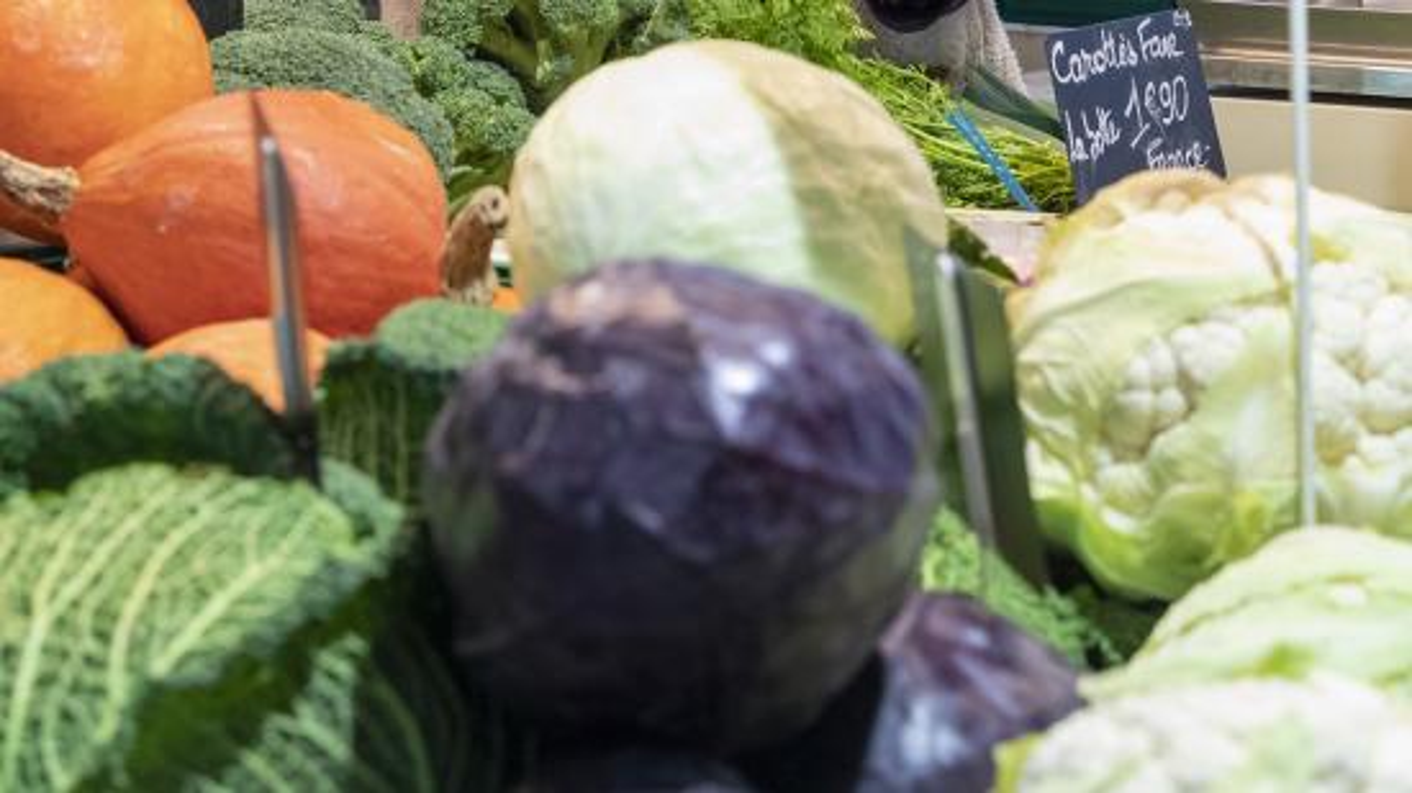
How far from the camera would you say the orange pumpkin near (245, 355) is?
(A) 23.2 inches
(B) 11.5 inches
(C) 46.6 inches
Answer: (C) 46.6 inches
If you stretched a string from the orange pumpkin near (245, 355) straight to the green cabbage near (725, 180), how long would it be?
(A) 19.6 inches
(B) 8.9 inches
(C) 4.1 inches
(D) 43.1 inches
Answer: (B) 8.9 inches
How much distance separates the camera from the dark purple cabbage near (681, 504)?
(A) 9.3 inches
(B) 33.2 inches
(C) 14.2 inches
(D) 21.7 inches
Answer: (B) 33.2 inches
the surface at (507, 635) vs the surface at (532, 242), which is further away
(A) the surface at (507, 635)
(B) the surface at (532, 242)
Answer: (B) the surface at (532, 242)
